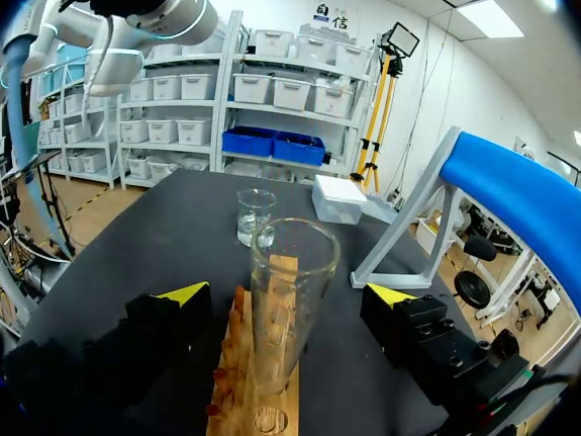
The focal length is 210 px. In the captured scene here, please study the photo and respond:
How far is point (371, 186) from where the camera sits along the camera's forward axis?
2.340 metres

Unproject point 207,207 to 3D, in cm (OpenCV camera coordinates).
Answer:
(-18.3, -2.2, 44.7)

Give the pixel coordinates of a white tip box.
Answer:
(344,200)

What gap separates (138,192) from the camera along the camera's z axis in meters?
1.859

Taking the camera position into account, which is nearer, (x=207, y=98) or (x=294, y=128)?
(x=207, y=98)

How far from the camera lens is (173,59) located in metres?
1.236

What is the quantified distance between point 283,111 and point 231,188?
3.974 feet

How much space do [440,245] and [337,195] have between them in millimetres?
241

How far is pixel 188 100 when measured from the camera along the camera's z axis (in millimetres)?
1457

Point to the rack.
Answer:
[265, 405]

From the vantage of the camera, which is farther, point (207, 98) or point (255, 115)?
point (255, 115)

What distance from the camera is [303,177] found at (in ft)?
7.261

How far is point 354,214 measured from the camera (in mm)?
476

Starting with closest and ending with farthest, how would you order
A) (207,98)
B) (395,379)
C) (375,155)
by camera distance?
(395,379)
(207,98)
(375,155)

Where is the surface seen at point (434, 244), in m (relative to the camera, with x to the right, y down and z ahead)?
(0.241, 0.046, 0.295)

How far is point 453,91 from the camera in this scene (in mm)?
1745

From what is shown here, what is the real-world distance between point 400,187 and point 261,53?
2.129 m

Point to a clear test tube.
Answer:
[291,296]

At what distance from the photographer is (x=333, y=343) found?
0.226 meters

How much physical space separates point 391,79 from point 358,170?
920 mm

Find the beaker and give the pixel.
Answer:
[255, 216]
